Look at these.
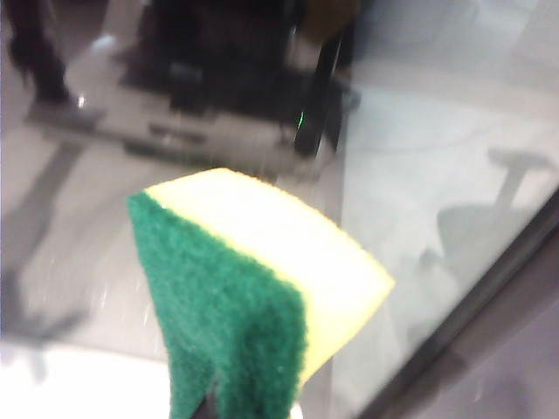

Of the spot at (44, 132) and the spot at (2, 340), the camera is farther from the spot at (44, 132).
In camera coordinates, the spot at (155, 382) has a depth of 56.9 cm.
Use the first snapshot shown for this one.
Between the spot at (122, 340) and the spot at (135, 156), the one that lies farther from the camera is the spot at (135, 156).
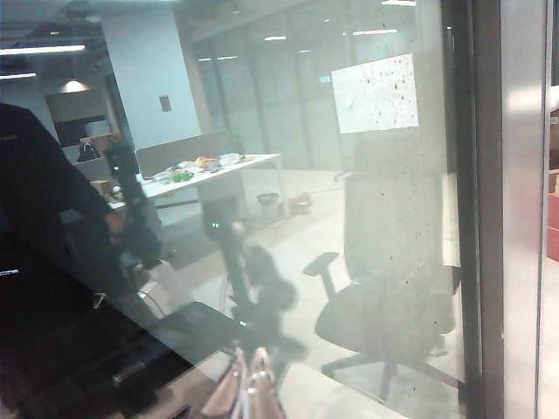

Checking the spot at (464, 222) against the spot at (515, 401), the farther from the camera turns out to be the spot at (515, 401).
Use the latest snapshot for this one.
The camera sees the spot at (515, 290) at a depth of 76.4 cm.
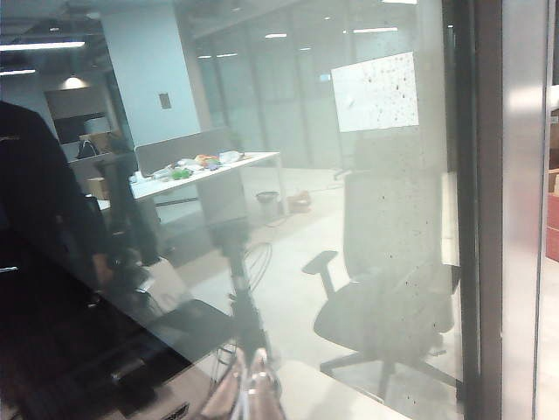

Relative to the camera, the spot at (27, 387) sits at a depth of 104.7 cm.
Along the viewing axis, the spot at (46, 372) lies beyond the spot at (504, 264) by 38.2 cm.
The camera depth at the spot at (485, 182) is 67.4 cm.
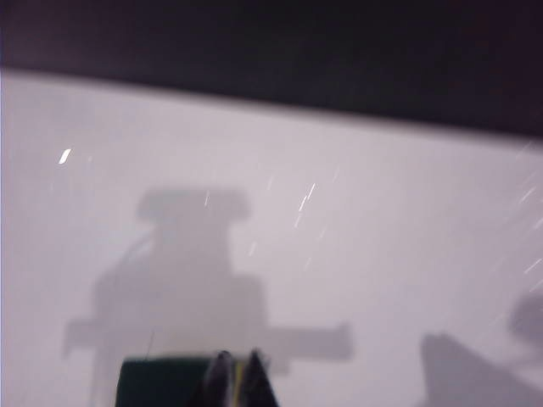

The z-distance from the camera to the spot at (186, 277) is 27.8 cm.
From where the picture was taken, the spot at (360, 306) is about 25.3 cm away.
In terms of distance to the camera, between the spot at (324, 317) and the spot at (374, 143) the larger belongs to the spot at (374, 143).
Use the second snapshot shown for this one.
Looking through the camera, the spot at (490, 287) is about 73.4 cm away.
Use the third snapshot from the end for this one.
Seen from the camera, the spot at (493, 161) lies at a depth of 65.5 cm.
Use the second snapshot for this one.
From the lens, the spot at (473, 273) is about 74.2 cm away.
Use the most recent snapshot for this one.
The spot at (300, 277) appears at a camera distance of 26.9 cm.
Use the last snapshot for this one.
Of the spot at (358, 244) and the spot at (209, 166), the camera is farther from the spot at (209, 166).
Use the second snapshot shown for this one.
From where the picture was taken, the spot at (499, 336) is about 75.8 cm away.
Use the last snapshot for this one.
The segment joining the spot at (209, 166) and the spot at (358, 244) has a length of 13.9 cm.
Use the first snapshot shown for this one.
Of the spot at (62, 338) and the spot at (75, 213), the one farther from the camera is the spot at (75, 213).
